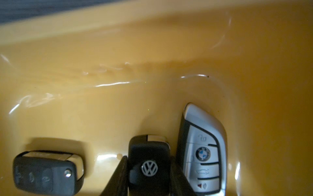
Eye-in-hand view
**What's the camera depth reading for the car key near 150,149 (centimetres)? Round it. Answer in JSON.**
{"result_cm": 8}

